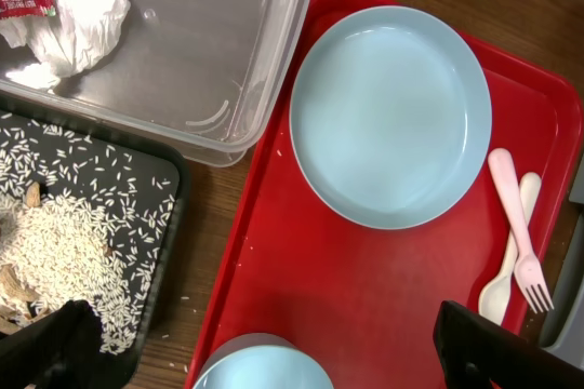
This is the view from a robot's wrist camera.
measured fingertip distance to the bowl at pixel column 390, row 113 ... 10.4 inches
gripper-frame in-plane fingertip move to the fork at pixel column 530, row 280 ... 9.9 inches right, 5.8 inches down
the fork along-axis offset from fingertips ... 7.6 inches
